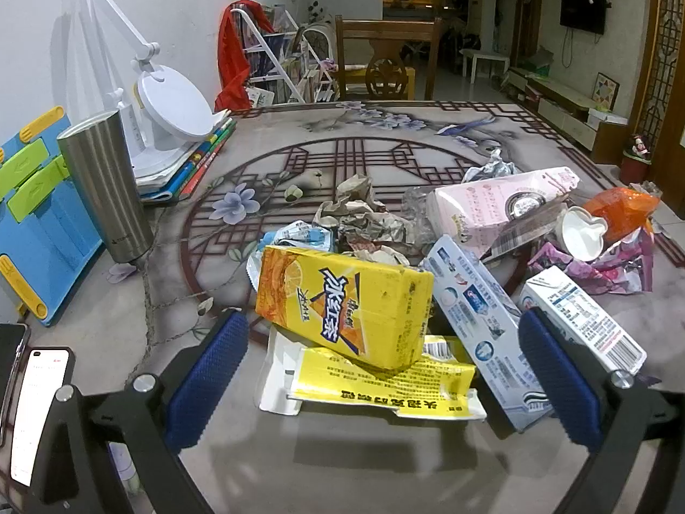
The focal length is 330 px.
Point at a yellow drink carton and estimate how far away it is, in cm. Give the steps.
Pixel: (341, 305)
Edges: (335, 352), (351, 256)
Apparent size = √((351 − 335)² + (352 − 256)²) = 97 px
Real size ≈ 5.9 cm
Distance from the camera = focal length × real size ÷ apparent size = 330 × 5.9 ÷ 97 = 20.1 cm
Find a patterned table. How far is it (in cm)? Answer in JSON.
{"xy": [387, 462], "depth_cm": 17.0}
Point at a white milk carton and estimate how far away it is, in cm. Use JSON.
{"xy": [582, 318], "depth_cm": 19.9}
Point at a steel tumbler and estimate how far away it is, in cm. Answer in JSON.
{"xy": [106, 186], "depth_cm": 26.5}
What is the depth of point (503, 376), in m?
0.179
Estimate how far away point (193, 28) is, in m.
0.739
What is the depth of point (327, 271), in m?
0.201
